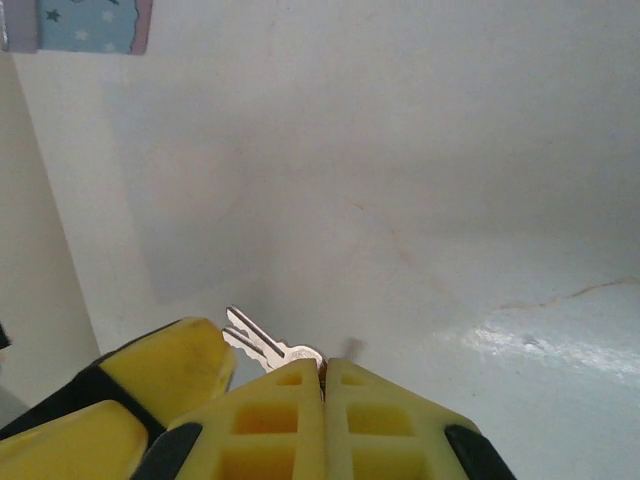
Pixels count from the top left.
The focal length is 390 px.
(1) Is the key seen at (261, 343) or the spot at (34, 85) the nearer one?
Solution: The key seen at (261, 343).
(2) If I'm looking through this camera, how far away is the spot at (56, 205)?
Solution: 57.0 cm.
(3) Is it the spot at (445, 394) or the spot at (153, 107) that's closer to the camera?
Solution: The spot at (445, 394).
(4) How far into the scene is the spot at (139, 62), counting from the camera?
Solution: 26.4 cm.
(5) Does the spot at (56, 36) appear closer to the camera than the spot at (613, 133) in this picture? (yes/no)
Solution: No.
